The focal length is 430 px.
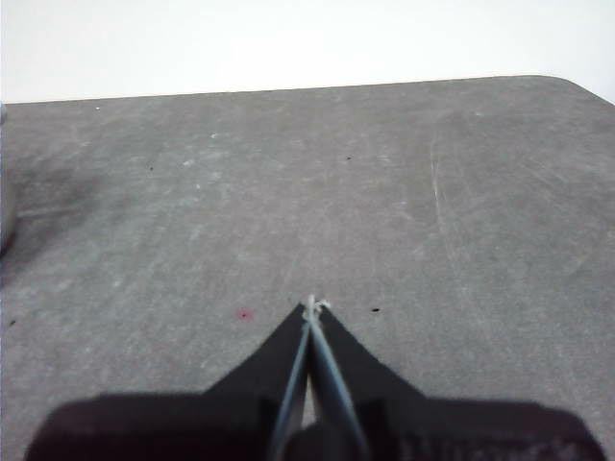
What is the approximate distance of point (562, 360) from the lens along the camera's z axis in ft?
0.82

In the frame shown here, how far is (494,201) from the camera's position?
0.39 meters

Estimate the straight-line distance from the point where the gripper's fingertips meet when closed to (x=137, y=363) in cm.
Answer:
17.5

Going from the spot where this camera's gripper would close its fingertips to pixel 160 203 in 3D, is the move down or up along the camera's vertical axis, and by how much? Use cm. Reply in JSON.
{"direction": "up", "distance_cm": 5.1}

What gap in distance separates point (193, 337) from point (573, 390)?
221 millimetres

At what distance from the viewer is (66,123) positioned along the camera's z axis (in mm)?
616

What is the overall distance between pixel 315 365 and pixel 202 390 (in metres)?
0.16

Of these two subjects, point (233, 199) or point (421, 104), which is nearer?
point (233, 199)

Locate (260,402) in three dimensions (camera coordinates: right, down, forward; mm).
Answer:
(-7, 23, 58)

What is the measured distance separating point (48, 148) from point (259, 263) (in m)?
0.38

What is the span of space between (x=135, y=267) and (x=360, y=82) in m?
0.51

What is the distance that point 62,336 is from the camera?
281mm

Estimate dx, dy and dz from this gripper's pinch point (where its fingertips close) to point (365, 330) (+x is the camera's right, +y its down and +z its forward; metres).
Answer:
(0.032, 0.039, 0.141)

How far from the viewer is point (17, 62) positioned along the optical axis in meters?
0.68

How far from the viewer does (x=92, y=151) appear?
0.53m

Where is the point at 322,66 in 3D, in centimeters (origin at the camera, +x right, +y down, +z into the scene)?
(1.2, -26.1, 69.8)

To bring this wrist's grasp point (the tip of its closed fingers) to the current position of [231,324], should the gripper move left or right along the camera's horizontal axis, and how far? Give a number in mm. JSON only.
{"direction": "left", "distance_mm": 55}

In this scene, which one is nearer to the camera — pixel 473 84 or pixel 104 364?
pixel 104 364

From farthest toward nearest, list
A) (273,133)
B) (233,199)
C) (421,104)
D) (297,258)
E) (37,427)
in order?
1. (421,104)
2. (273,133)
3. (233,199)
4. (297,258)
5. (37,427)

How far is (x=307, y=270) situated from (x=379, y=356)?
0.09 m

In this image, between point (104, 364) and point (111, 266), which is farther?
point (111, 266)

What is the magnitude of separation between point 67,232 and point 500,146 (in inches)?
17.67

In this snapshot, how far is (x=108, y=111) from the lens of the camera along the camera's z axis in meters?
0.66

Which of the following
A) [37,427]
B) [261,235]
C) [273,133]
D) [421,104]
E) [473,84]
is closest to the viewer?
[37,427]

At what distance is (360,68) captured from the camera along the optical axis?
0.70m

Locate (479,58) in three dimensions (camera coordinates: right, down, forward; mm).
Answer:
(263, -273, 694)

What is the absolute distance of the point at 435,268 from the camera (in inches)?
12.65
